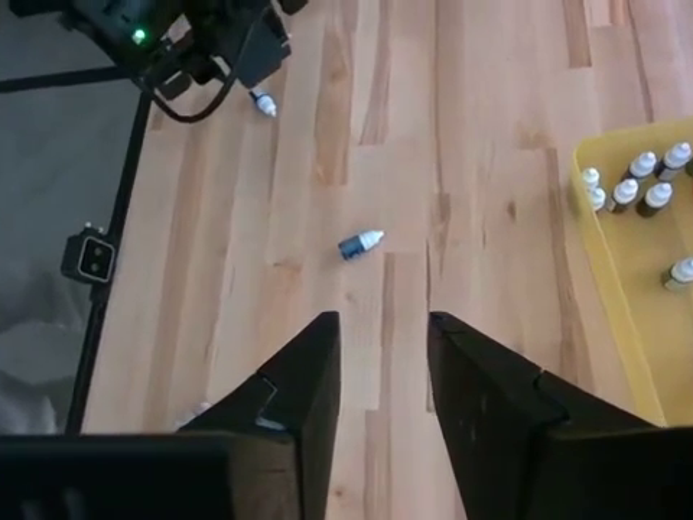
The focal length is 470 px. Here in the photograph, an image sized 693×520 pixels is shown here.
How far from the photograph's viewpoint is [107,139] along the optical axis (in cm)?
176.7

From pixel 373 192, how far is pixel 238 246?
0.160 m

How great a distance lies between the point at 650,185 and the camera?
448 millimetres

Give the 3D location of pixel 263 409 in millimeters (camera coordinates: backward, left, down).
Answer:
(-64, 11, 20)

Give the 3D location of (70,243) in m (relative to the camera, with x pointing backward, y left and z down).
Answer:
(-0.514, 0.303, -0.018)

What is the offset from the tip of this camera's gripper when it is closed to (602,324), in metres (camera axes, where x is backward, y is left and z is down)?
(-0.313, -0.220, 0.040)

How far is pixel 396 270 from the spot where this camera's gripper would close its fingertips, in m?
0.372

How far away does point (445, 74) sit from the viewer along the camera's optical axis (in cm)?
53.9

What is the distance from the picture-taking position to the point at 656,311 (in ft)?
1.360

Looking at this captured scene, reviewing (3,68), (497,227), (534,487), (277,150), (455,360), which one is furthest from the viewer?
(3,68)

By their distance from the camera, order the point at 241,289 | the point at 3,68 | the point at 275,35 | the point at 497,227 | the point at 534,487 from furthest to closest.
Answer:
1. the point at 3,68
2. the point at 241,289
3. the point at 497,227
4. the point at 275,35
5. the point at 534,487

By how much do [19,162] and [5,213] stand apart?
215 millimetres

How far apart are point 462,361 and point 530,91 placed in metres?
0.501

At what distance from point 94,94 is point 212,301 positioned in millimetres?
1748

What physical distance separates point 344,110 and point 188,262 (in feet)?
0.826

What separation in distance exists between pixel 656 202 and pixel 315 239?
0.324 metres

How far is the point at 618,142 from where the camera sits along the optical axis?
413 mm

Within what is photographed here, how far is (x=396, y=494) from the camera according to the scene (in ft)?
1.361

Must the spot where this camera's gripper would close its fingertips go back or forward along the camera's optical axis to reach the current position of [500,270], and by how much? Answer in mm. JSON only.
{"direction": "forward", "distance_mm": 347}

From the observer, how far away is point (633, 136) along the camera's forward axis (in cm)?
40.9

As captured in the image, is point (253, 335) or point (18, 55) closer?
point (253, 335)

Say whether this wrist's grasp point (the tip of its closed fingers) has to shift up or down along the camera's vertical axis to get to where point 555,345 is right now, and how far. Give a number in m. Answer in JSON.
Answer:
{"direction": "down", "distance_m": 0.060}

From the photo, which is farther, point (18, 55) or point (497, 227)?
point (18, 55)

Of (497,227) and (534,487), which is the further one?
(497,227)

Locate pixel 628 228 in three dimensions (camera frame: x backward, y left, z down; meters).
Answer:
(-0.442, -0.267, -0.029)

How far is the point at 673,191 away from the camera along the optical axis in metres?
0.443

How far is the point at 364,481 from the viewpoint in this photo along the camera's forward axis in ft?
1.390
